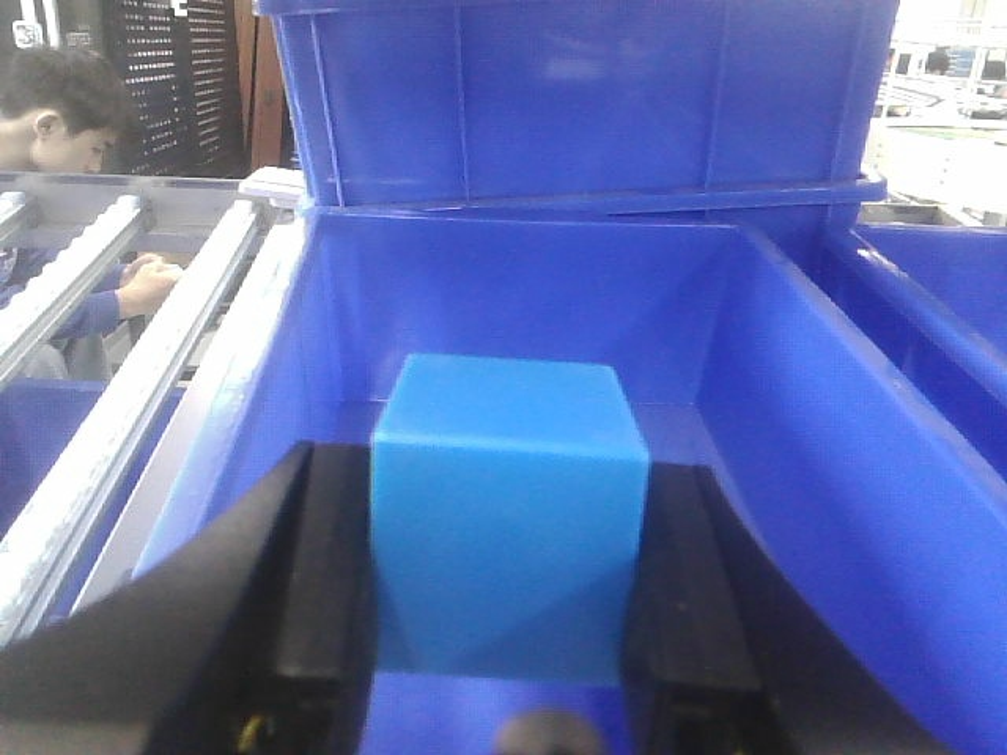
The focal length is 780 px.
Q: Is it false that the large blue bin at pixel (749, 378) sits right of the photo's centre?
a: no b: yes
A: a: no
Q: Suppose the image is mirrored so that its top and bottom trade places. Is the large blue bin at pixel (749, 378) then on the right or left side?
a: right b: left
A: a: right
